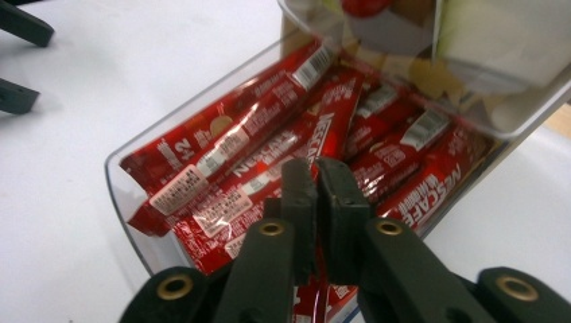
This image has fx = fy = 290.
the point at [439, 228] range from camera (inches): 7.7
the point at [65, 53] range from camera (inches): 11.1
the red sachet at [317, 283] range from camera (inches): 3.3
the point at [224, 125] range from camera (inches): 6.1
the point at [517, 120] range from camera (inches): 3.8
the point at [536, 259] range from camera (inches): 7.3
